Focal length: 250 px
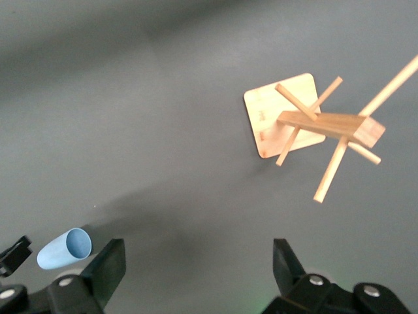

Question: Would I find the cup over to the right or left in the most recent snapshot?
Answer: left

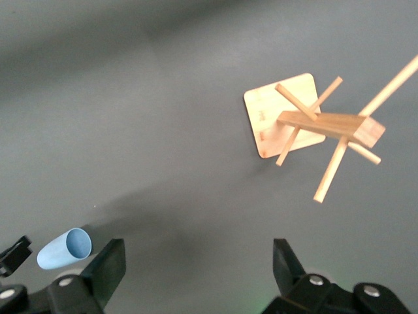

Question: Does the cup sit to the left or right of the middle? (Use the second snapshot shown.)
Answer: left

